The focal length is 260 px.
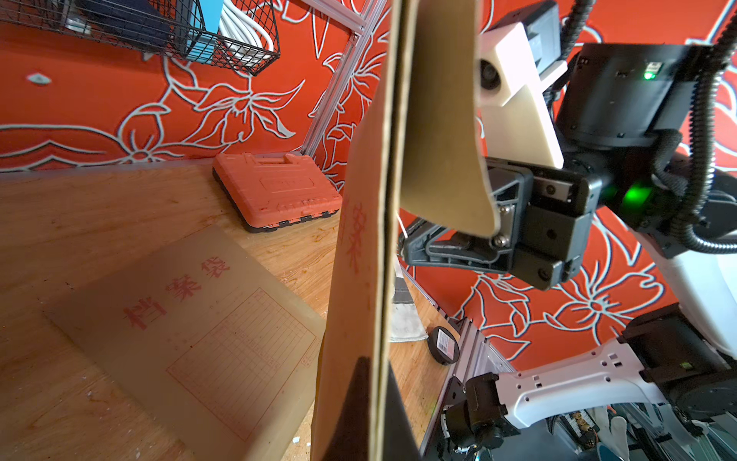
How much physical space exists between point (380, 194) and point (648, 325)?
490 millimetres

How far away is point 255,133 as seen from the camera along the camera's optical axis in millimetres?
699

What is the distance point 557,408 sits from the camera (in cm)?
39.4

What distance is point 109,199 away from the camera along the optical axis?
1.432 ft

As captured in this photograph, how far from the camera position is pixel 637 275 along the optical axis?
55.4cm

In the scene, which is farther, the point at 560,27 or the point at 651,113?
the point at 651,113

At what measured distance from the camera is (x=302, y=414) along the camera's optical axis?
38.7cm

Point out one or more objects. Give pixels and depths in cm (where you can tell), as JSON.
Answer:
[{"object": "tool case", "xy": [275, 187], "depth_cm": 59.9}, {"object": "bag", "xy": [359, 279]}]

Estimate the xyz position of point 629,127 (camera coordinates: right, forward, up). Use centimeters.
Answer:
(18.8, 18.9, 6.6)

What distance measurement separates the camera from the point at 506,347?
2.425 feet

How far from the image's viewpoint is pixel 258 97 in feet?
2.08

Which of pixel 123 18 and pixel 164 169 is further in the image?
pixel 164 169

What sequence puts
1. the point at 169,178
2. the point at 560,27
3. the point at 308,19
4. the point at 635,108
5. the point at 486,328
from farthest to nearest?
the point at 486,328
the point at 308,19
the point at 169,178
the point at 635,108
the point at 560,27

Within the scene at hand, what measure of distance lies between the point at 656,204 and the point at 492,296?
0.56 meters

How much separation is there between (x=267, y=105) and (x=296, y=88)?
0.301 ft

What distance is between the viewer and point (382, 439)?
0.06m

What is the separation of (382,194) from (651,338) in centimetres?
48.8

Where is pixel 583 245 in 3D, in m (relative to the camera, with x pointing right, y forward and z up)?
(0.137, 0.168, -0.014)
